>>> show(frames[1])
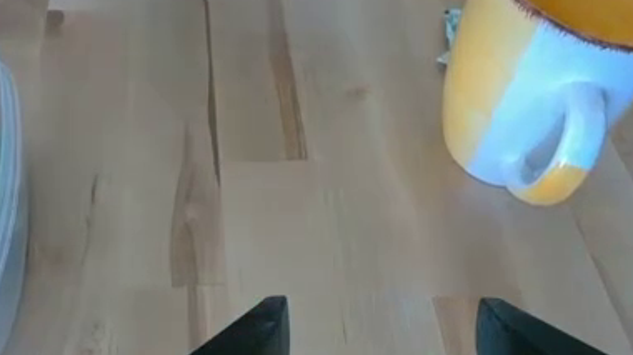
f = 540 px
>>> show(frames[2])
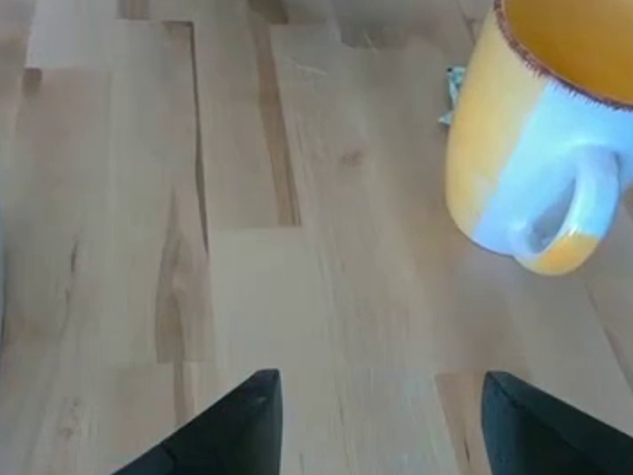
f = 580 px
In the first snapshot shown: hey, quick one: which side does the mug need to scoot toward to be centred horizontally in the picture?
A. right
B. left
B

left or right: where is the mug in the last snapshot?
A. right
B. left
A

